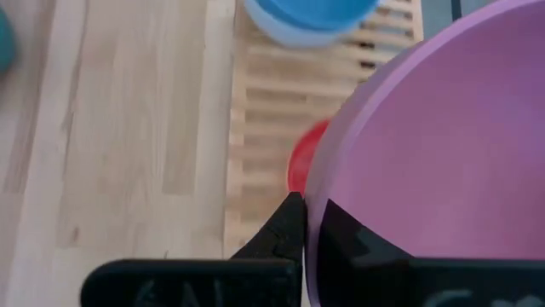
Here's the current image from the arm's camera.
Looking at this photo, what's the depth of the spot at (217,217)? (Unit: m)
0.442
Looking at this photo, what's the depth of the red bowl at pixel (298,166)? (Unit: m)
0.264
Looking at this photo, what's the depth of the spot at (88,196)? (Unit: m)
0.409
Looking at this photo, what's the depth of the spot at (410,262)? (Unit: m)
0.036
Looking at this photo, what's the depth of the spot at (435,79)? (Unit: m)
0.109
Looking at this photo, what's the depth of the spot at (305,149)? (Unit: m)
0.271
